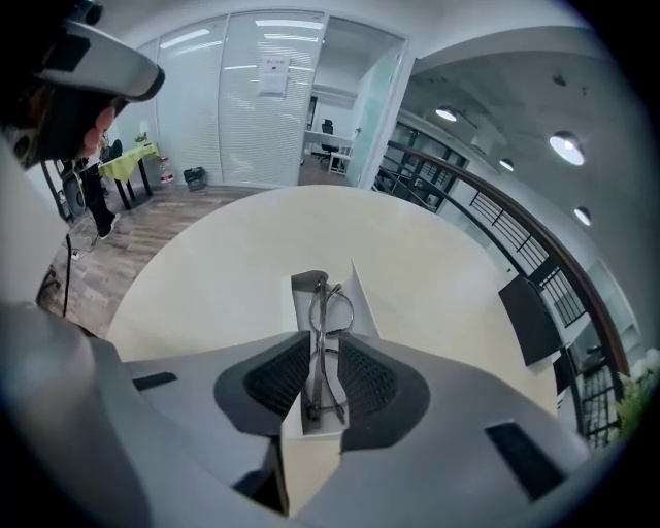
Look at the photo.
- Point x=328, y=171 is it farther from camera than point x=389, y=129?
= Yes
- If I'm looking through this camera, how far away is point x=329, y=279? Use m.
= 0.200
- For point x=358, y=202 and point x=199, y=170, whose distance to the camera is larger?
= point x=199, y=170
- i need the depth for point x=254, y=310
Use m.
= 0.151
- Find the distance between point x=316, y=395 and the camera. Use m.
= 0.108
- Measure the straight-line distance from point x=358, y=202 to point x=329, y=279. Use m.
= 0.285
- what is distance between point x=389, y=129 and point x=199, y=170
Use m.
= 2.452
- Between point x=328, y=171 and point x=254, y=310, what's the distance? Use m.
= 3.377
